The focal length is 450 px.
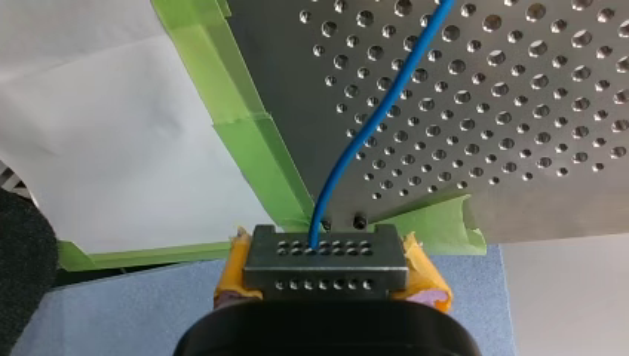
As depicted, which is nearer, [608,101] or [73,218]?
[608,101]

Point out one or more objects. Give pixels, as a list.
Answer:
- thin blue cable (353, 146)

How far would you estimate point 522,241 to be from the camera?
1.122 feet

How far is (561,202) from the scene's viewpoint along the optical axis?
1.007 feet

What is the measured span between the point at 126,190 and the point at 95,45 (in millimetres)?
142

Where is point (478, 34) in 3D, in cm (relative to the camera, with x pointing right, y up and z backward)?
(8.4, 8.1, -23.3)

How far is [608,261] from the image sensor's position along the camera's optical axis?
1.460ft

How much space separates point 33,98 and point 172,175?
0.377ft

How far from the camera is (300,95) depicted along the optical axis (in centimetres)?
28.0

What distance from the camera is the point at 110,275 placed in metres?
0.497

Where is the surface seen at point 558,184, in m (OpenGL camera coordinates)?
(0.159, 0.004, -0.296)

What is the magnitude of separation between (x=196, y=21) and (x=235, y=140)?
0.285 feet

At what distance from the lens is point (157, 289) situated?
478 mm

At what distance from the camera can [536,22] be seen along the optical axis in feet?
0.734

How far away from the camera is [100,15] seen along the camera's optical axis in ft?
0.881

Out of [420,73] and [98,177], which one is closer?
[420,73]

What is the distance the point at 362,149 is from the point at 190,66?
0.402ft

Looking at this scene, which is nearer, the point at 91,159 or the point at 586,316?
the point at 91,159
